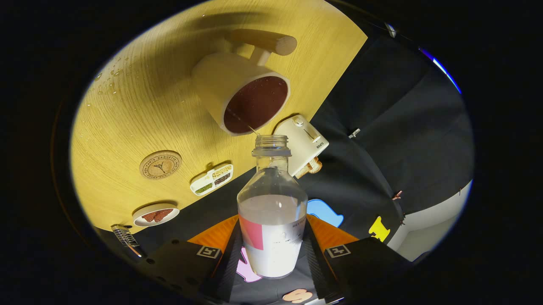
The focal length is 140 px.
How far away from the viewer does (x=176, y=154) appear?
0.209 m

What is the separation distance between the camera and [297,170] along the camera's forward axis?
46.1 centimetres

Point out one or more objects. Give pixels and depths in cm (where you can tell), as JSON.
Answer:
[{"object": "round coaster", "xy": [160, 164], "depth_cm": 18.9}, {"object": "white cup", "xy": [242, 91]}, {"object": "little snack tray", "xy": [211, 179], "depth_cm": 36.3}, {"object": "small dish", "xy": [155, 214]}, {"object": "small white toaster", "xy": [303, 142], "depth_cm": 40.1}, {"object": "bottle", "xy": [272, 203], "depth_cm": 9.6}]

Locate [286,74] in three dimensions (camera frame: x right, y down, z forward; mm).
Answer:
(24, -202, 244)

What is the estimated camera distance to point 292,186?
0.107 metres

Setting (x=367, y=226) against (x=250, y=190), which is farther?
(x=367, y=226)

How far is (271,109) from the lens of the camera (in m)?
0.141

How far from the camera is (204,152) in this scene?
0.277 m

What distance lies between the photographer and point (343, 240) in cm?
7.8

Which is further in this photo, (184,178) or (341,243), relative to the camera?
(184,178)

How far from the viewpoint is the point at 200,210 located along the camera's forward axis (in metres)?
0.549

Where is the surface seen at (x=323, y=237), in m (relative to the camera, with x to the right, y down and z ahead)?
(0.038, 0.072, 0.087)

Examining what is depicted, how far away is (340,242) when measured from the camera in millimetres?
75

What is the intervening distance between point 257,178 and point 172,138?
0.173 metres

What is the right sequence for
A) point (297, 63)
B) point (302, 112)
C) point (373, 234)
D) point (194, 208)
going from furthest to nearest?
point (373, 234)
point (194, 208)
point (302, 112)
point (297, 63)

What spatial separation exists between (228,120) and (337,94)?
1.059m

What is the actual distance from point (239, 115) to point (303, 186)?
666mm

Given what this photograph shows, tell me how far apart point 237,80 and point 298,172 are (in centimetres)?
42.5
